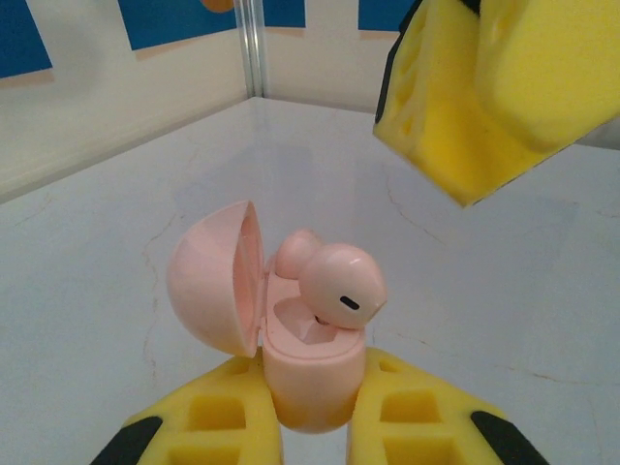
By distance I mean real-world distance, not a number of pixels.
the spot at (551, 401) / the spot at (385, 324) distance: 0.112 m
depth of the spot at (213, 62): 0.734 m
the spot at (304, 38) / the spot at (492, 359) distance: 0.685 m
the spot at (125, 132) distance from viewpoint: 0.613 m
